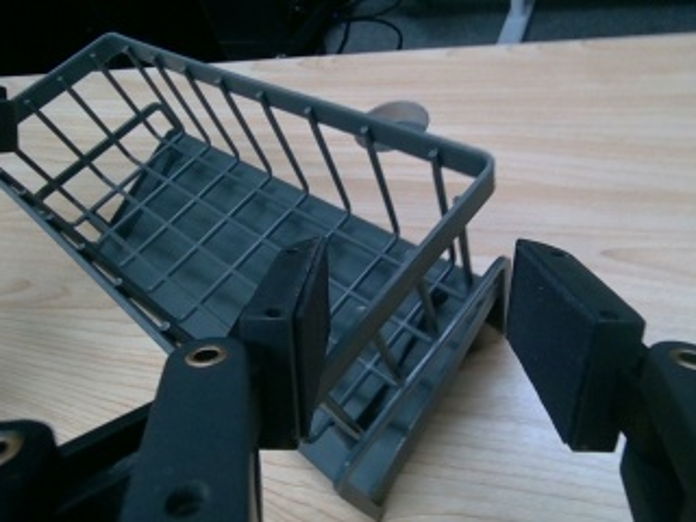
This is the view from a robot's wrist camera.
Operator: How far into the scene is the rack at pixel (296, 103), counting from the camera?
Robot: Looks like 0.19 m.
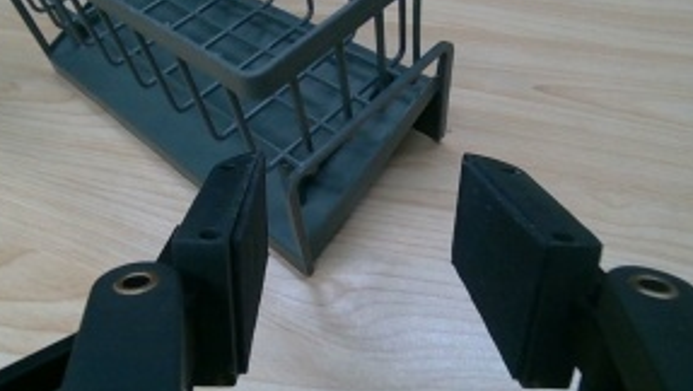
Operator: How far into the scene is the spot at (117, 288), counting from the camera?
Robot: Looks like 0.07 m.
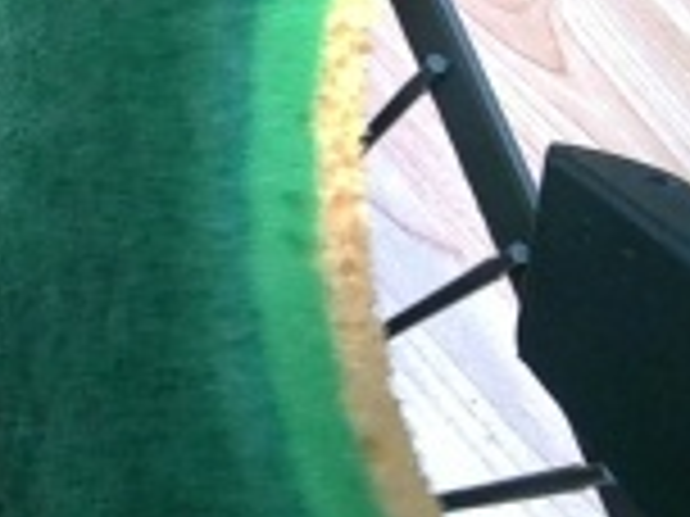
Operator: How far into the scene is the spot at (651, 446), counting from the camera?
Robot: Looks like 0.09 m.
